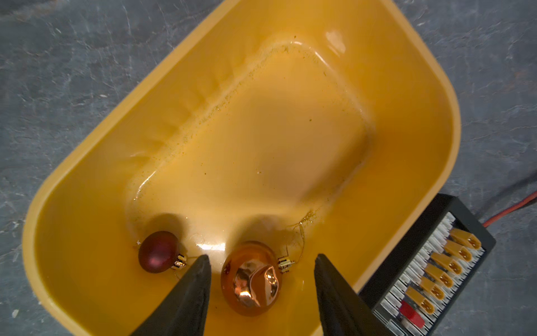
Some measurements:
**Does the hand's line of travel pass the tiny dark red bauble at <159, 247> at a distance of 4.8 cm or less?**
Nope

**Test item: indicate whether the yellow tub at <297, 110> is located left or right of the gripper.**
Right

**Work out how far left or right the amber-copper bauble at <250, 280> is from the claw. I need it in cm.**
Left by 1.0 cm

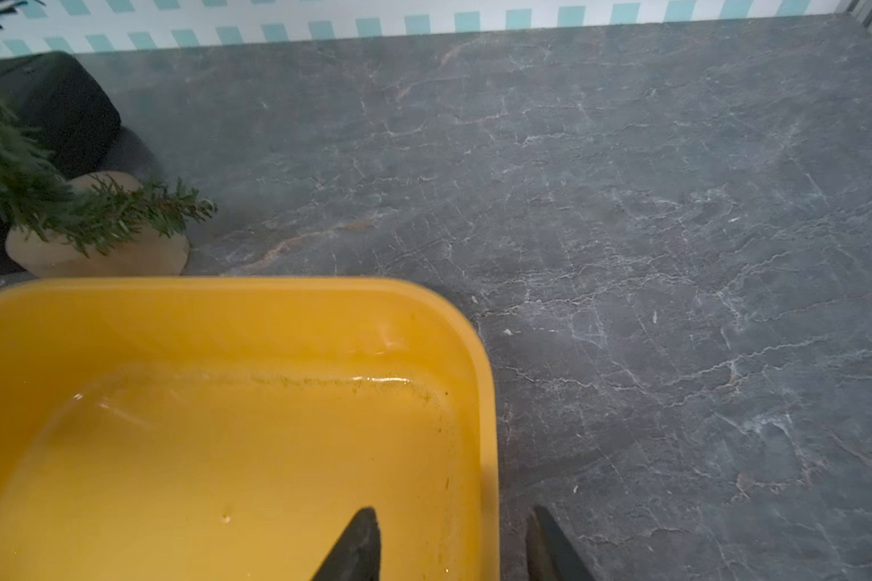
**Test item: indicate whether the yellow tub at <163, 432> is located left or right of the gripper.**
Left

